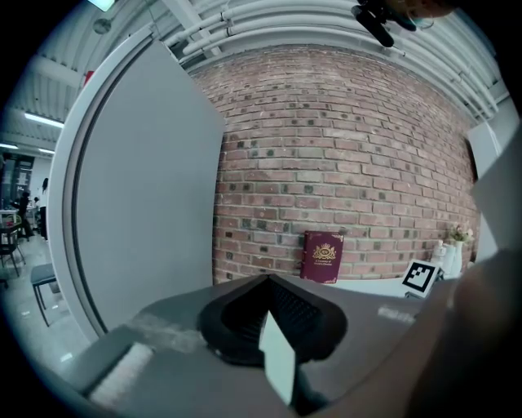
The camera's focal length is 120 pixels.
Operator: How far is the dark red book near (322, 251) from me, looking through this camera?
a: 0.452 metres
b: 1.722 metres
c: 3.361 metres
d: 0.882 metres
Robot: a
